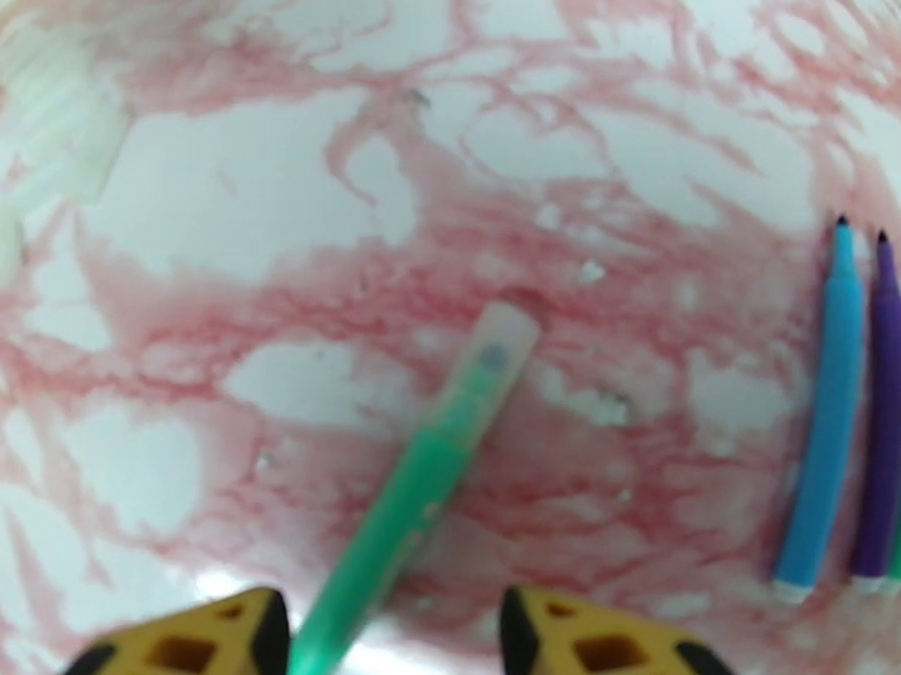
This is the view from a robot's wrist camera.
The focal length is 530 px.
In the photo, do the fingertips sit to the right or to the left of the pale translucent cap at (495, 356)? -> left
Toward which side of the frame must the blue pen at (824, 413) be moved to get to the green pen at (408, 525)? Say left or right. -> left
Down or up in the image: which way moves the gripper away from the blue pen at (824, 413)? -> down
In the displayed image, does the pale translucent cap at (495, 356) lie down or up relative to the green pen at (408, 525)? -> up
